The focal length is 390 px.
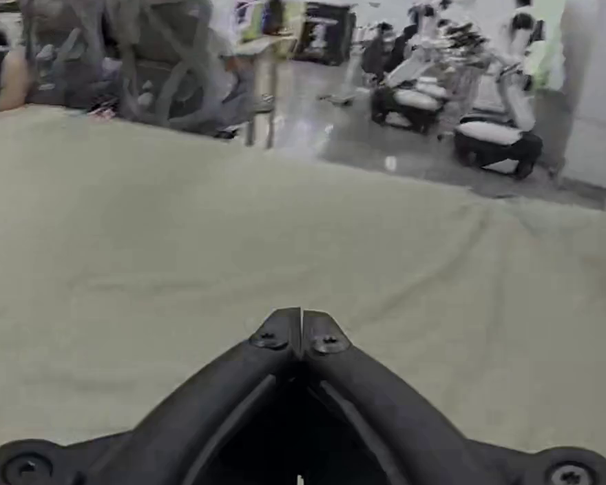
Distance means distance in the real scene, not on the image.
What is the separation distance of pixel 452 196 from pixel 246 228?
563 millimetres

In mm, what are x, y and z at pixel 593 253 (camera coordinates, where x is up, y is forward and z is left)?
(-67, 754, -662)

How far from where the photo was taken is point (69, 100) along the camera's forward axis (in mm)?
1521

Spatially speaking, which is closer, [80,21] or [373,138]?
[80,21]

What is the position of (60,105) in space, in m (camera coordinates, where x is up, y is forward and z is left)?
(0.571, 1.524, 1.144)

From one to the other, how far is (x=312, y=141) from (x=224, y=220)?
8.012 ft

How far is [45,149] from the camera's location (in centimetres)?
82.5

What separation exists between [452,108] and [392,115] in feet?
2.430

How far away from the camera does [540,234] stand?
81.5 centimetres

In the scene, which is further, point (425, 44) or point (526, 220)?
point (425, 44)

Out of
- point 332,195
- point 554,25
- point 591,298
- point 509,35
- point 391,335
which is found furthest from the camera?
point 554,25

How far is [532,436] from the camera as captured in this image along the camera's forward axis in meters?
0.369

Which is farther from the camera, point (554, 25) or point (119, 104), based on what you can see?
point (554, 25)

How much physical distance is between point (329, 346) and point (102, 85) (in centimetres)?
192.0

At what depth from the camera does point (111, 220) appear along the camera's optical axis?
2.068 ft

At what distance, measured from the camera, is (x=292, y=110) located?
151.63 inches

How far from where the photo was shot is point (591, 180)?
8.648 ft

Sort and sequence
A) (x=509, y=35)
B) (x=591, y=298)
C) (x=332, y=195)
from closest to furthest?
(x=591, y=298) → (x=332, y=195) → (x=509, y=35)

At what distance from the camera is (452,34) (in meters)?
3.021

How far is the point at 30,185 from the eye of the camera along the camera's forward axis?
668 millimetres

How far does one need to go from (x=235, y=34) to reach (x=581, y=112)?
2708mm

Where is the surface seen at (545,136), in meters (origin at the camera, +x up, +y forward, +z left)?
(0.853, 3.042, -2.225)

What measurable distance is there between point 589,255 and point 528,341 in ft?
1.349
